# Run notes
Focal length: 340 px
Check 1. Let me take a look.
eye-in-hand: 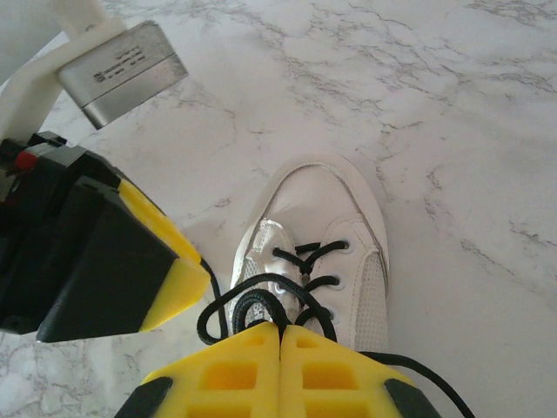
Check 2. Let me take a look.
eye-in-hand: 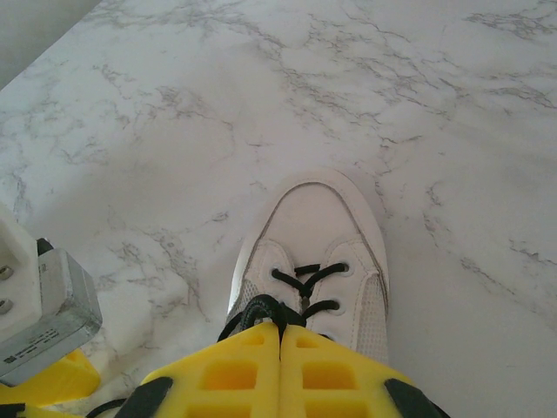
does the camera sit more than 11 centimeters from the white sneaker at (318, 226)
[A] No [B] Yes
[B]
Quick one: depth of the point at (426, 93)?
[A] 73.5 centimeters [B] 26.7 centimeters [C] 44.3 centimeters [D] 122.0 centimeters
[B]
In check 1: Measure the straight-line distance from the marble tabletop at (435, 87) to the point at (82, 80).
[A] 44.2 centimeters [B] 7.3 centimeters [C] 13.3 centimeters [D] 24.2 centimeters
[D]
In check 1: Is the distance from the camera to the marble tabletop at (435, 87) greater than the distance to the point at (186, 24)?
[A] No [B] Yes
[A]
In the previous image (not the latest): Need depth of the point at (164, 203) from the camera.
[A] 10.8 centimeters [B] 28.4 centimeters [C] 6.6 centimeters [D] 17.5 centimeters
[B]
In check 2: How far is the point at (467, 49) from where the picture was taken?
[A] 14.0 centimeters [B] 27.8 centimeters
[B]
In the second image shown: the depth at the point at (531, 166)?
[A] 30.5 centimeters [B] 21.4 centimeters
[B]
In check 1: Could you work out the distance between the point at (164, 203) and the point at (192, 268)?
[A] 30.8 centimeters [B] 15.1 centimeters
[B]
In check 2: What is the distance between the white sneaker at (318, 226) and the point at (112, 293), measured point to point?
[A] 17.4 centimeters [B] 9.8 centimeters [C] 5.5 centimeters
[A]
